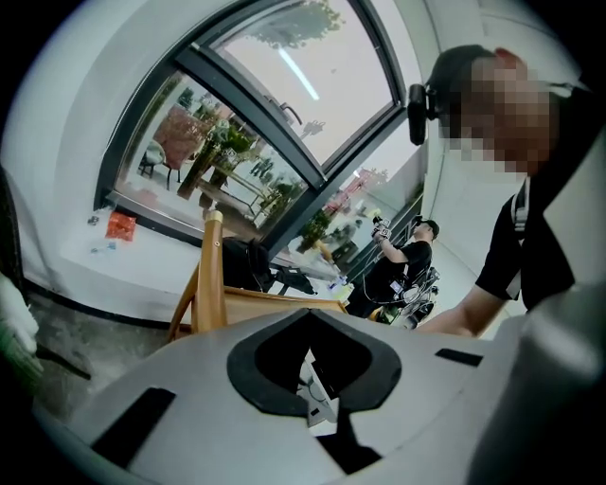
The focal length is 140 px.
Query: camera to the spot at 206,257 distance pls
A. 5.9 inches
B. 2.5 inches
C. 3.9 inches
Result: A
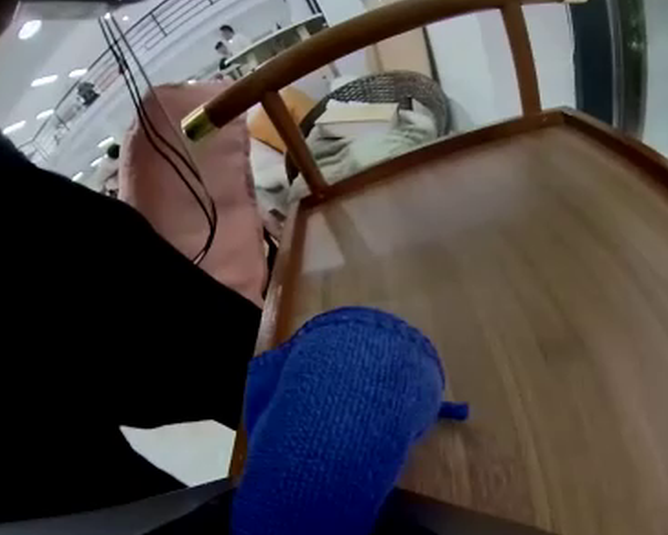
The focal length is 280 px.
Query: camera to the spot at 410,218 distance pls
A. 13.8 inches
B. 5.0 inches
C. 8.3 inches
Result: C
